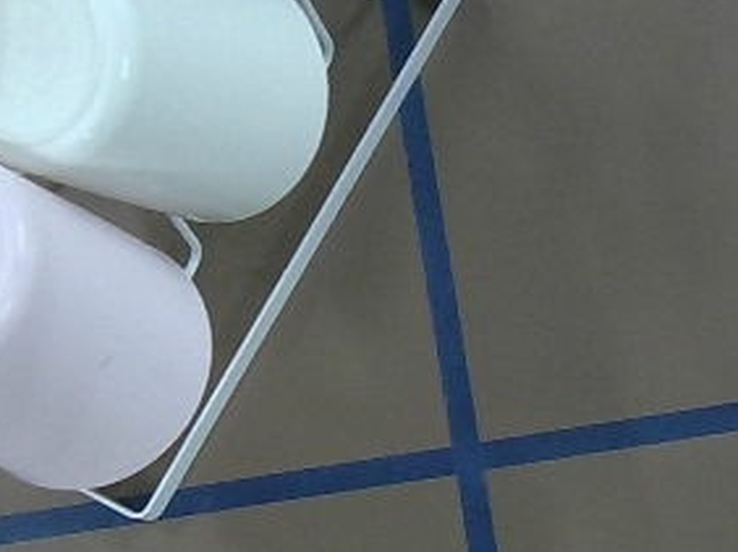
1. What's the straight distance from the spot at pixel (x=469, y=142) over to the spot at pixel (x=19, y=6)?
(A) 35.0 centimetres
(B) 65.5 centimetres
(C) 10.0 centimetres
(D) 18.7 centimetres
(D)
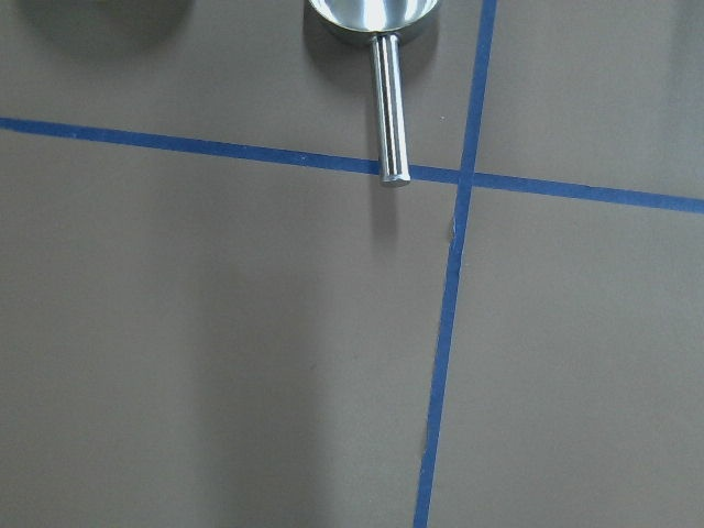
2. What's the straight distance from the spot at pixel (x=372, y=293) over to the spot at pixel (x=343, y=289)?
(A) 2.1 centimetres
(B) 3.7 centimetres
(A)
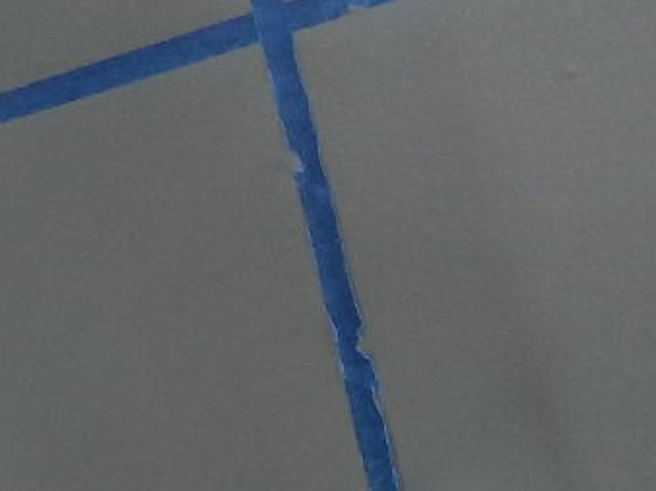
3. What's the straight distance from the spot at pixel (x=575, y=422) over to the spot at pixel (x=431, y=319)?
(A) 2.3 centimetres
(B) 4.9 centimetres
(B)
